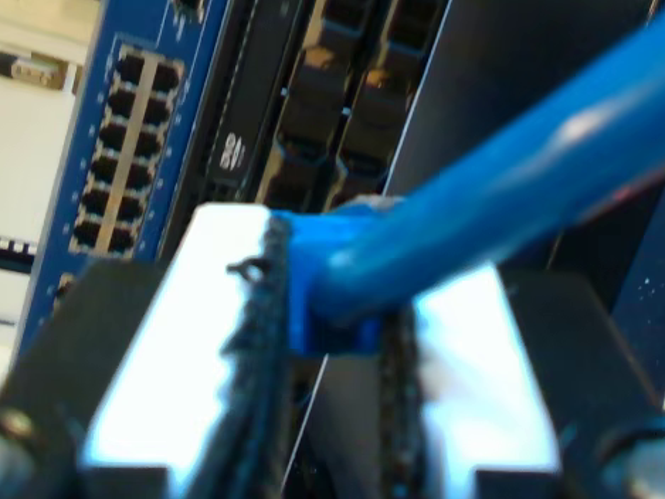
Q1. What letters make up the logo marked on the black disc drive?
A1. DVD

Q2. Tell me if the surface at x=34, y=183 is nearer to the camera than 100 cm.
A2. no

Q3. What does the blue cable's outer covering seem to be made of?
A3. Smooth, shiny plastic

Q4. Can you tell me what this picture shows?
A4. A gripper with white and black fingers holds a blue cable in front of rack equipment, including a blue panel with rows of network ports and a black disc drive.

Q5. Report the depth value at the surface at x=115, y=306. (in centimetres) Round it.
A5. Somewhere near 8 cm.

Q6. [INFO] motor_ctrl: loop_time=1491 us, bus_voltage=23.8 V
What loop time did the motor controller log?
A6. 1491 us

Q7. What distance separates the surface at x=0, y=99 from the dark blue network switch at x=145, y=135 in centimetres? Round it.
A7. Somewhere around 264 cm.

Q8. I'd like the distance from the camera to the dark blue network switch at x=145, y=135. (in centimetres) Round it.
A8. It's 36 cm away.

